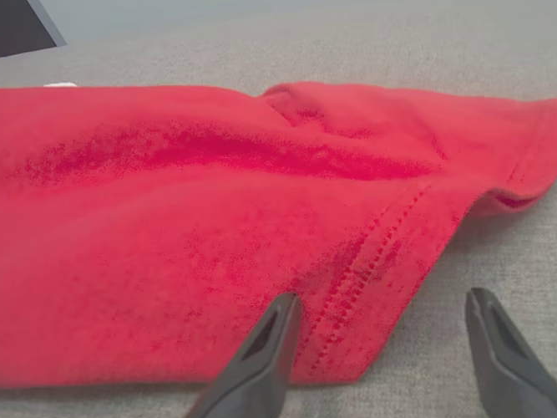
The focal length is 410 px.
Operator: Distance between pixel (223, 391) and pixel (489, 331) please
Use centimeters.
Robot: It's about 5.5 cm.
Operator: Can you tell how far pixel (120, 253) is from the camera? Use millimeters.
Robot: Estimated at 140 mm.
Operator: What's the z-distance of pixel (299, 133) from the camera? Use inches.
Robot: Maybe 6.5 in.
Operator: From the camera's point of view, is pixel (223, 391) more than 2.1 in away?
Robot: Yes
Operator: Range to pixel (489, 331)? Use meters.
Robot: 0.078 m from the camera.
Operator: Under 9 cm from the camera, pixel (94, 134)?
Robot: No
